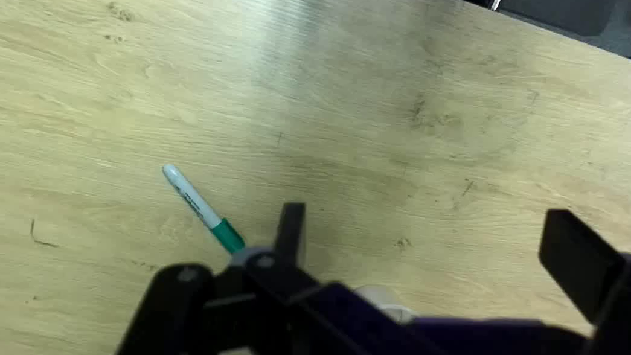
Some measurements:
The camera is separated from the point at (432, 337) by 90 mm.
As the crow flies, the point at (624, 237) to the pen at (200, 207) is 562 mm.
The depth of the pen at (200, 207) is 513 mm.
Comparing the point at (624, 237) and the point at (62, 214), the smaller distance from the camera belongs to the point at (62, 214).
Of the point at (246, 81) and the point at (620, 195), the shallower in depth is the point at (246, 81).
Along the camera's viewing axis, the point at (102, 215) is 515 mm out.
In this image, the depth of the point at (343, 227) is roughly 548 mm.
